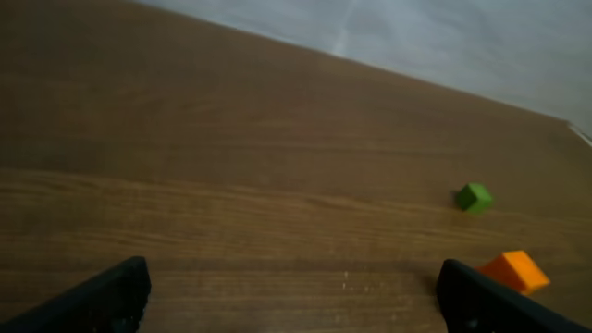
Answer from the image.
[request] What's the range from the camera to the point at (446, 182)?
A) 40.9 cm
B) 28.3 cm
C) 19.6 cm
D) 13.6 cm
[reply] A
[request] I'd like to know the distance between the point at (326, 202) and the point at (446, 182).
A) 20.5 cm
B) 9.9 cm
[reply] A
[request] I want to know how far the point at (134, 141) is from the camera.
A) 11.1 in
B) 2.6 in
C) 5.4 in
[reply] A
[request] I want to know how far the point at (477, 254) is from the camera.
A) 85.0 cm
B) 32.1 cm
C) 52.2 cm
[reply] B
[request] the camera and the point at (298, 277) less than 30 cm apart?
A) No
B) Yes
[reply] B
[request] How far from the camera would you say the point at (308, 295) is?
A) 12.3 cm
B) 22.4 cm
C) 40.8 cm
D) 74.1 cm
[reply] B
